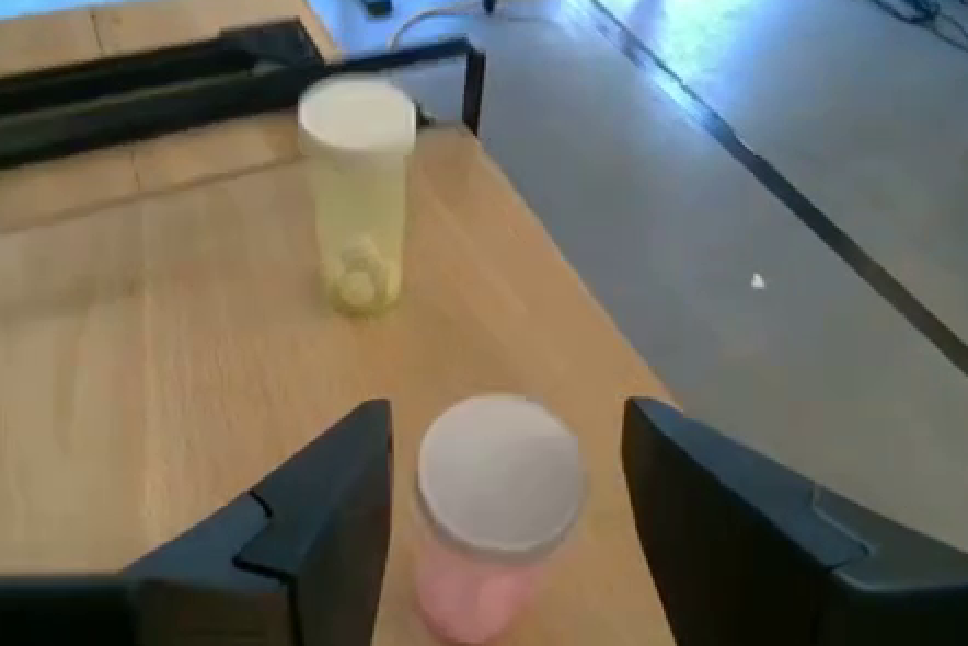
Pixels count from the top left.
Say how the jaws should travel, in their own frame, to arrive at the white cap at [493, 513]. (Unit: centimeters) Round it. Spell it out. left zero centimetres, down one centimetre, back one centimetre
